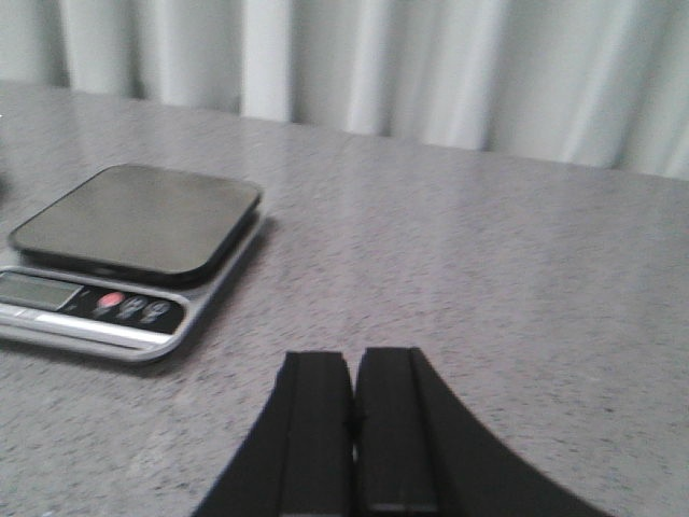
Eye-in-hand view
At what distance from the camera does the point at (x=596, y=79) appear?
[A] 96.8 in
[B] 12.4 in
[C] 24.6 in
[D] 48.8 in
Answer: C
I'd like the distance from the camera to the point at (x=674, y=267).
[A] 31.2 in
[B] 18.1 in
[C] 6.0 in
[D] 10.4 in
Answer: B
What is the true 3D distance from the point at (x=674, y=267) to the point at (x=339, y=292)?
[A] 11.6 in
[B] 20.6 in
[C] 6.6 in
Answer: A
Depth of the point at (x=110, y=137) from the viewer?
[A] 24.2 in
[B] 16.0 in
[C] 10.5 in
Answer: A
Camera distance of the point at (x=545, y=18)?
[A] 52.0 in
[B] 11.5 in
[C] 24.4 in
[D] 5.4 in
Answer: C
Okay, the point at (x=339, y=292) versus the point at (x=357, y=61): which one's closer to the camera?
[A] the point at (x=357, y=61)
[B] the point at (x=339, y=292)
Answer: B
